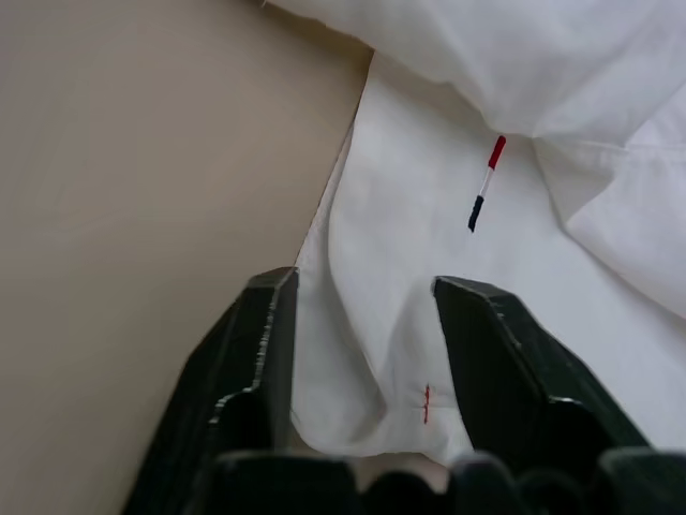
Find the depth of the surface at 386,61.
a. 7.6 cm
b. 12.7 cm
b. 12.7 cm
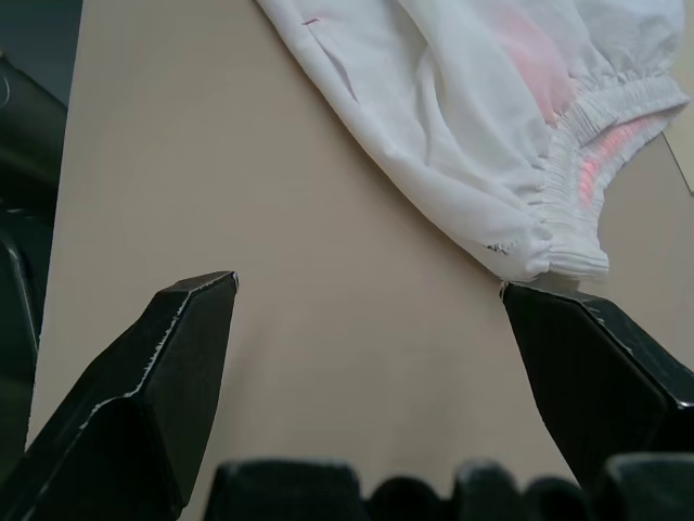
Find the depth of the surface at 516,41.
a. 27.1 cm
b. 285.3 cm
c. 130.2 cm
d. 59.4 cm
a. 27.1 cm
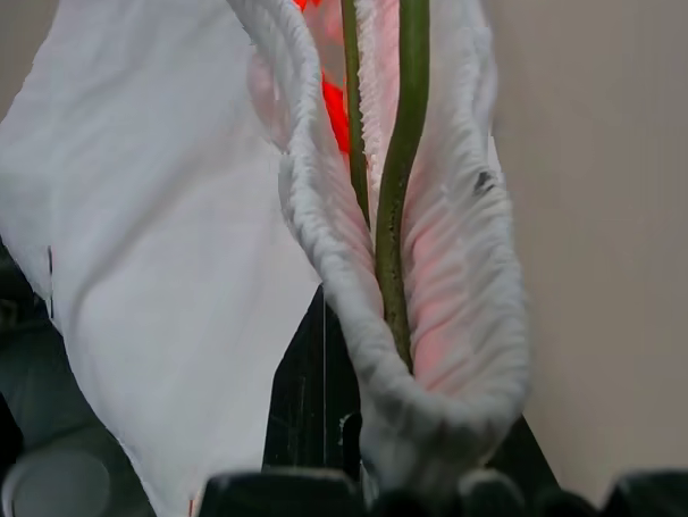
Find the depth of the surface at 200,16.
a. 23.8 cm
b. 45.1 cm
a. 23.8 cm
